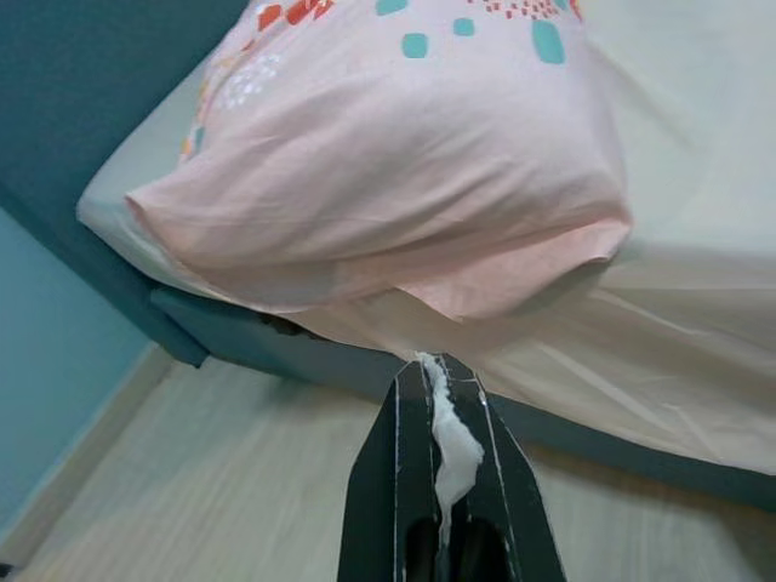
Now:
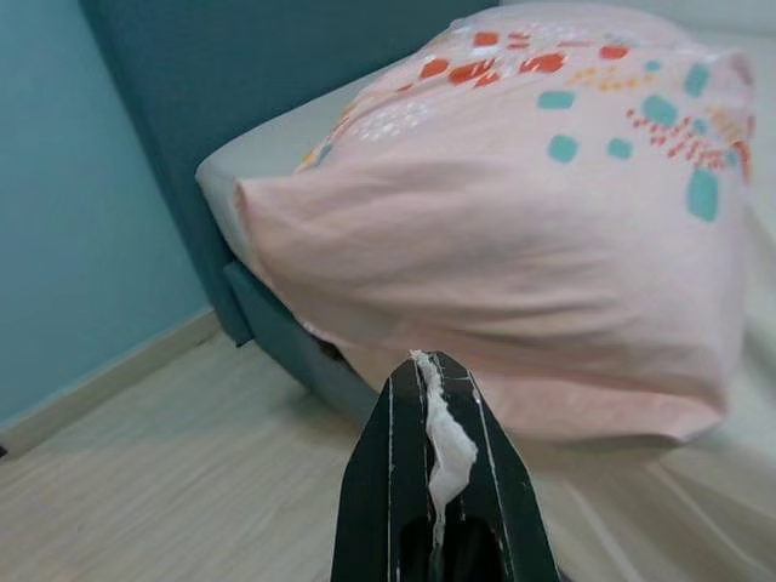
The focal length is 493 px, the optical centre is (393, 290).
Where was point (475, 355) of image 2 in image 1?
[418, 266]
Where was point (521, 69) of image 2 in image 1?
out of view
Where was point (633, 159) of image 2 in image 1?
[479, 32]
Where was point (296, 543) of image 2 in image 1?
[331, 511]
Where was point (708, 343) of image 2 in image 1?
[598, 167]
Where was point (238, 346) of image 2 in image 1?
[197, 367]
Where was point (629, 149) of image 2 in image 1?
[472, 24]
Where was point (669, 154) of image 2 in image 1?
[507, 16]
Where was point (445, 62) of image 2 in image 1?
[277, 6]
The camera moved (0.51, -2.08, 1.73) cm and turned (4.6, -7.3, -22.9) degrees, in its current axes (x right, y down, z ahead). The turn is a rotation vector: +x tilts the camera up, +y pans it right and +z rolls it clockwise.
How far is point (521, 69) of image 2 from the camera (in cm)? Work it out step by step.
In image 1: out of view, so can't triangulate
Depth by eye ≈ 38.8 cm
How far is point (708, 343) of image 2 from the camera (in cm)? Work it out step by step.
In image 1: (598, 167)
Lens distortion: small
Without the rotation = (598, 167) rotated by (-4.6, 7.3, 22.9) degrees = (699, 307)
Disparity in y = 307 − 343 = -36 px
Pixels from centre = 307 − 290 = 17 px
Depth = (focal length × move down − pixels from centre × move ahead) ÷ disparity = (493 × (-2.08) − 17 × 1.73) ÷ (-36) = (-1025.44 − 29.41) ÷ (-36) = -1054.85 ÷ (-36) = 29.3 cm
